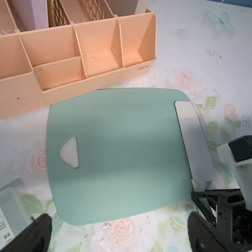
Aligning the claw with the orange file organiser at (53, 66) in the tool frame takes 11.2 centimetres to the left and 7.2 centimetres up.
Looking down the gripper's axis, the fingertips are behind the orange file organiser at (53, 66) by 19.1 centimetres.
